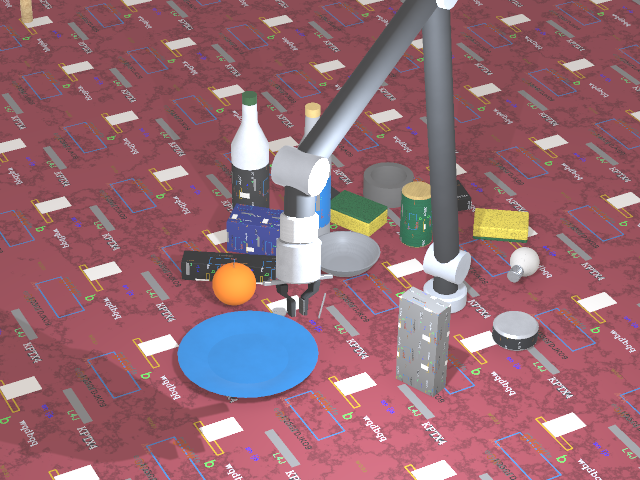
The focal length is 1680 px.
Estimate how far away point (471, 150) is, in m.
3.70
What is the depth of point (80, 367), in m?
3.05
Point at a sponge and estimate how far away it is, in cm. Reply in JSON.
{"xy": [357, 213], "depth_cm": 341.1}
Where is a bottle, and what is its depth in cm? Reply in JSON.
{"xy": [250, 158], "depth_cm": 331.9}
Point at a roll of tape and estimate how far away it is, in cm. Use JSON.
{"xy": [386, 183], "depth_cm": 357.3}
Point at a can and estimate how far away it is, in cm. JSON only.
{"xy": [515, 330], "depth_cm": 310.0}
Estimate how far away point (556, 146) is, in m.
3.72
